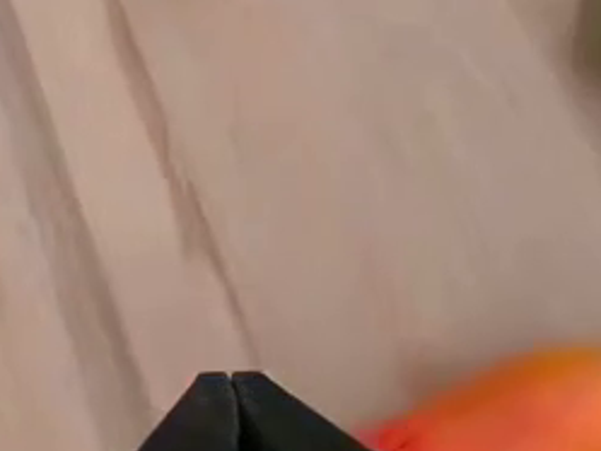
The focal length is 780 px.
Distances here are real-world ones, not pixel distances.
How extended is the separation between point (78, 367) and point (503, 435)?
0.540ft

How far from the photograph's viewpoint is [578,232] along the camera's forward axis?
0.985ft

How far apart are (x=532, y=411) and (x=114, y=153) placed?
189 mm

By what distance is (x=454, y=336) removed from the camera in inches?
11.68

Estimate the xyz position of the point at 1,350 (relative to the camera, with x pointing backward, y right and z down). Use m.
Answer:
(-0.314, -0.127, 0.053)

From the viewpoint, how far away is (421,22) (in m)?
0.32

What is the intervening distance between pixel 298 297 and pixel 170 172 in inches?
2.93

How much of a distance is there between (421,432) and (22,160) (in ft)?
0.66

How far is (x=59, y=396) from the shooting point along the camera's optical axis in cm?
30.7

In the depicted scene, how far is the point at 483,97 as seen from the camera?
315 mm

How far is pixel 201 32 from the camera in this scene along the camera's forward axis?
0.33m

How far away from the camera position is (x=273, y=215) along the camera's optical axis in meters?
0.31

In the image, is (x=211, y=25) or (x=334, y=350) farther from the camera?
(x=211, y=25)

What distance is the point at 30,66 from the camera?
341 millimetres

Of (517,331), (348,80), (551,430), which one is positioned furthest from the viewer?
(348,80)

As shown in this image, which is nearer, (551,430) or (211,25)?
(551,430)

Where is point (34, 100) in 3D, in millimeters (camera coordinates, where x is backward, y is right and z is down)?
(-337, -118, -56)

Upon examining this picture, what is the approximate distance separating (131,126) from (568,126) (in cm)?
16.8

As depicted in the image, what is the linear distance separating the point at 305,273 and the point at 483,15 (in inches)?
4.71

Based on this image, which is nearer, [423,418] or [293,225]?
[423,418]

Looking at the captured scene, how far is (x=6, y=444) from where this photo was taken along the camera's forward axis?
30.6 cm

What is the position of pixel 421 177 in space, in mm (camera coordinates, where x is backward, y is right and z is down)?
(-311, 43, -18)

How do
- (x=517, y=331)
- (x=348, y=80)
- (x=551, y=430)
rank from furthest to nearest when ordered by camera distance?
1. (x=348, y=80)
2. (x=517, y=331)
3. (x=551, y=430)
